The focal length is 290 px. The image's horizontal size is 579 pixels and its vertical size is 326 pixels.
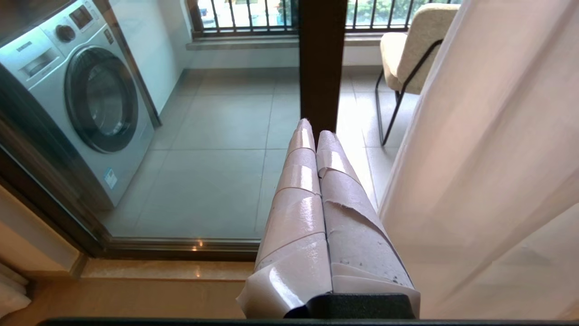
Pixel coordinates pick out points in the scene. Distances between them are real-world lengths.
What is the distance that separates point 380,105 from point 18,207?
1.735 meters

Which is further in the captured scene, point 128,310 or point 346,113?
point 346,113

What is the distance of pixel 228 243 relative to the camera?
119.1 centimetres

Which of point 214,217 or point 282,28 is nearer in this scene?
point 282,28

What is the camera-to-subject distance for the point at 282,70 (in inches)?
23.52

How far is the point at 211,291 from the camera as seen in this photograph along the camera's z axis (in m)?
1.154

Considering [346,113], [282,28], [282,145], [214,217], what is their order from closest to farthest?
[282,28] → [282,145] → [214,217] → [346,113]

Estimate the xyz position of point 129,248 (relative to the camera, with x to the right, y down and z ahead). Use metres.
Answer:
(-0.667, 0.327, 1.225)

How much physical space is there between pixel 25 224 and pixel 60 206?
0.134m

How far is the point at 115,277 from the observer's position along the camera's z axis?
1223 millimetres

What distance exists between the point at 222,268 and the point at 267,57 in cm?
91.8

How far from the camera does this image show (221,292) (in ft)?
3.766

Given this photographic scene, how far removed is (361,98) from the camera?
1836 millimetres

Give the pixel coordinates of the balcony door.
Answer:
(321, 59)

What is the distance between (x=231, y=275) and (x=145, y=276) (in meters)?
0.363

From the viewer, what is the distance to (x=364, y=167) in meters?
1.501

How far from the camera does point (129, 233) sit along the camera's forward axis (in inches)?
46.36

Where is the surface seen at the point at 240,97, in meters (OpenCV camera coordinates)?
(-0.106, -0.161, 0.651)
